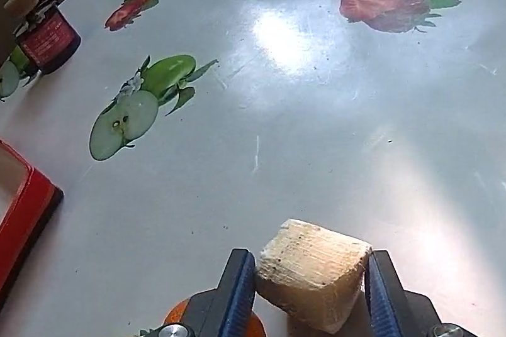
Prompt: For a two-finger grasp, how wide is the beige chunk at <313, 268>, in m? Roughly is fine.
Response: Close to 0.03 m.

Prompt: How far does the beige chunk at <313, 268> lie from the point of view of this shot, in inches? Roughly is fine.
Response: Around 5 in.

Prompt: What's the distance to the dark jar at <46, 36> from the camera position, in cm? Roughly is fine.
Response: That's 31 cm.

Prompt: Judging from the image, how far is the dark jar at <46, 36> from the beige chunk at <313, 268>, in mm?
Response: My estimate is 360 mm.

